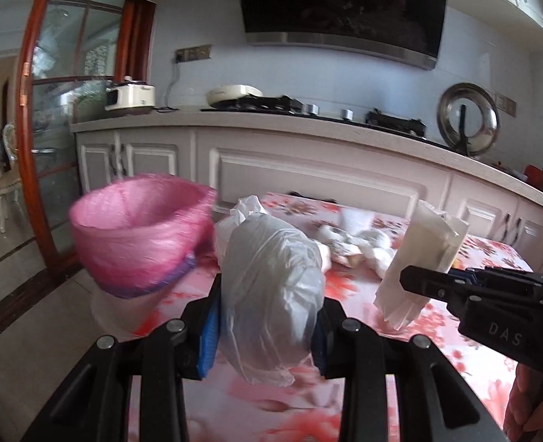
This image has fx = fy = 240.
Prompt: closer one? the spot at pixel column 427, row 312 / the spot at pixel column 457, row 260
Answer in a sentence.
Response: Looking at the spot at pixel column 427, row 312 and the spot at pixel column 457, row 260, what sits nearer the lens is the spot at pixel column 427, row 312.

Prompt: Of the two, the spot at pixel column 149, row 145 and the spot at pixel column 325, row 198, which one is farther back? Answer in a sentence.
Response: Measured from the camera, the farther of the spot at pixel column 149, row 145 and the spot at pixel column 325, row 198 is the spot at pixel column 149, row 145.

Prompt: Distance, the spot at pixel column 325, row 93 to the spot at pixel column 212, row 410 (cm)? No need to be exact. Answer in a sentence.
Response: A straight line from the spot at pixel column 325, row 93 to the spot at pixel column 212, row 410 would be 119 cm long.

Prompt: Which of these two is further from the camera: the spot at pixel column 222, row 368, the spot at pixel column 212, row 410? Answer in a sentence.
Response: Of the spot at pixel column 222, row 368 and the spot at pixel column 212, row 410, the one sitting further away is the spot at pixel column 222, row 368.

Prompt: How far away does the spot at pixel column 325, row 93 sit from the point where this was shot (cm)? No need to be exact. Answer in a sentence.
Response: The camera sees the spot at pixel column 325, row 93 at a depth of 101 cm.

Prompt: Based on this photo, what's the distance between the spot at pixel column 427, row 312 and the spot at pixel column 325, row 198 (cm)? No need to be exact. Answer in a sentence.
Response: The spot at pixel column 427, row 312 and the spot at pixel column 325, row 198 sit about 43 cm from each other.

